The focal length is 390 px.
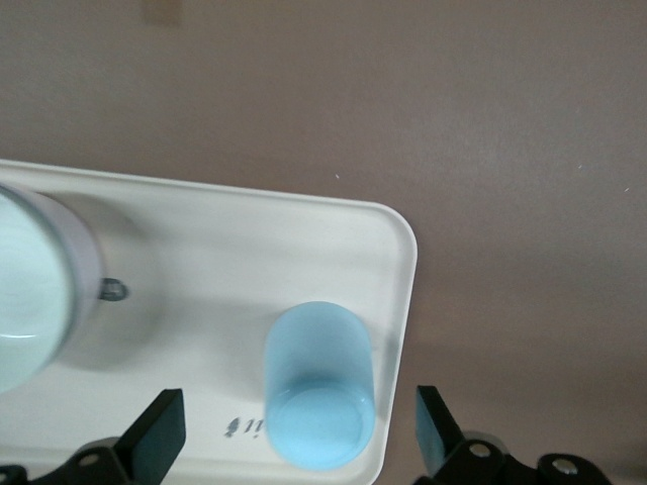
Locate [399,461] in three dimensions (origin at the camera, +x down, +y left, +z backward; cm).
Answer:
(16.4, -5.6, -29.7)

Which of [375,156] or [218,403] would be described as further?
[218,403]

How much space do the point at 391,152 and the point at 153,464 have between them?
20.9cm

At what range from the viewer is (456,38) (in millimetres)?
243

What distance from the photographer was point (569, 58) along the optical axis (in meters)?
0.249

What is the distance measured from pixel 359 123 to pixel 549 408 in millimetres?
255

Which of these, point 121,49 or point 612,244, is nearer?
point 121,49

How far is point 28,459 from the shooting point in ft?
0.914

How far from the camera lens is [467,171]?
259 mm

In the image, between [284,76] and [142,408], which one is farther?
[142,408]

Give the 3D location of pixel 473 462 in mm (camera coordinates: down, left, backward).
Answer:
(55, -38, -99)

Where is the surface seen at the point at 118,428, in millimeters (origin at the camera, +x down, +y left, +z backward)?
(131, 149, -279)

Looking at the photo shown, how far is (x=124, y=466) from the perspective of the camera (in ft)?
0.355

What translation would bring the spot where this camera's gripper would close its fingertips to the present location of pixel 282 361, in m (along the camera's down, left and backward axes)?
(-0.002, 0.013, -0.042)

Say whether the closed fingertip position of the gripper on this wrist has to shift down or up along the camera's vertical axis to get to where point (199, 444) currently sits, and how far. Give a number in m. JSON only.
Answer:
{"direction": "down", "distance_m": 0.082}

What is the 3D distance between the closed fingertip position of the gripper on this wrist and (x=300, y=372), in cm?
2.2

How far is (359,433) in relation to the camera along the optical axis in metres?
0.178

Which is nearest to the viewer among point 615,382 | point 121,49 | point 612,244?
point 121,49

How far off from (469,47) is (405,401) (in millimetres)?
245

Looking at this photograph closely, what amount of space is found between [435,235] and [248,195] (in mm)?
128

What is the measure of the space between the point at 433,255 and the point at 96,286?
8.63 inches

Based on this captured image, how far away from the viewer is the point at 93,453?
105 millimetres

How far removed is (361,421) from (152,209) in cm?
18.0

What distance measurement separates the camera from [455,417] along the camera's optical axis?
0.293 metres

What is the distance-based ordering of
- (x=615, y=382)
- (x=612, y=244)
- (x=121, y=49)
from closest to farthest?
(x=121, y=49), (x=612, y=244), (x=615, y=382)

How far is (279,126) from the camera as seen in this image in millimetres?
247

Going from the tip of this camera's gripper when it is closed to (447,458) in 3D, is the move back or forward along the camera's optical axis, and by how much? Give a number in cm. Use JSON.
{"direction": "back", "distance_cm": 5.5}
